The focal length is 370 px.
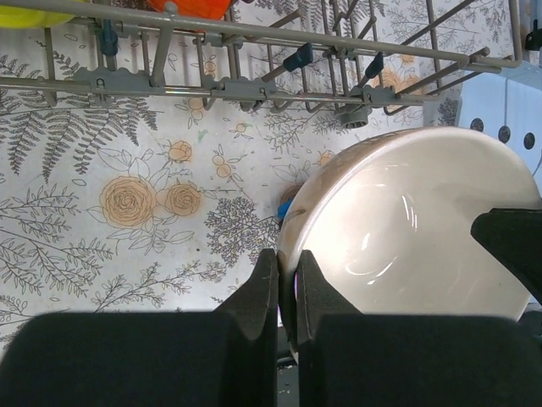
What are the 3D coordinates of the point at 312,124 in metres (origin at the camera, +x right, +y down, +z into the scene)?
(0.041, -0.077, 0.356)

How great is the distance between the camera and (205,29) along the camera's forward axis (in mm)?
155

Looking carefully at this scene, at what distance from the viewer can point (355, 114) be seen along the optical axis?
333mm

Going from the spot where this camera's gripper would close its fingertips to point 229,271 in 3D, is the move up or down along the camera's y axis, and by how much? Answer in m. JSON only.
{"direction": "down", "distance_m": 0.038}

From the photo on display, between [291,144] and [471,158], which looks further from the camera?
[291,144]

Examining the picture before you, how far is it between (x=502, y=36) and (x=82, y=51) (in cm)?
52.0

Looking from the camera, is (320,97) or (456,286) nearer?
(456,286)

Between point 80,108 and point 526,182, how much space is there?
0.290 metres

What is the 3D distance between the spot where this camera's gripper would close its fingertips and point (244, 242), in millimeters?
174

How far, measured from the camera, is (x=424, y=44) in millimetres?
424

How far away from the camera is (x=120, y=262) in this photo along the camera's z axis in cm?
28.2

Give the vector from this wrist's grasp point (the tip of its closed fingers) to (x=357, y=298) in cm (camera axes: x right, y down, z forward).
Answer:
(3.4, 2.6, 2.8)

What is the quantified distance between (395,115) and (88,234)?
0.322 metres

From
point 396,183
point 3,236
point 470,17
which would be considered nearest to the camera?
point 396,183

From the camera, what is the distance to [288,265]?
119mm

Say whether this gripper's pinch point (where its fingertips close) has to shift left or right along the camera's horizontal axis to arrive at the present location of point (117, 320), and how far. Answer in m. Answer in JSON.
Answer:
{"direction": "left", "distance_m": 0.023}

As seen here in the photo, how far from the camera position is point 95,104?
0.285 meters

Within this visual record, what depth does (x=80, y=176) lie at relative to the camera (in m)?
0.277

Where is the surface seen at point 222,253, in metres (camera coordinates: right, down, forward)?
(-0.041, 0.042, 0.312)

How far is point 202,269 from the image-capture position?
305mm

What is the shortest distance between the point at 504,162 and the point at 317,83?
0.832ft

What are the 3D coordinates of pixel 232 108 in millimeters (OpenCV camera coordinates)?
(-33, -84, 326)

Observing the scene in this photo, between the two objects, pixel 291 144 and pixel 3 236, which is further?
pixel 291 144

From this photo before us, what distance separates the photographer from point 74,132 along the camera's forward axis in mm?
278

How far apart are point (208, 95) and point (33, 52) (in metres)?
0.139

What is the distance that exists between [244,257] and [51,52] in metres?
0.209

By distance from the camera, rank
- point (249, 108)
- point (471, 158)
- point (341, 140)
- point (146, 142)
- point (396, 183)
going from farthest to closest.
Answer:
point (341, 140), point (249, 108), point (146, 142), point (396, 183), point (471, 158)
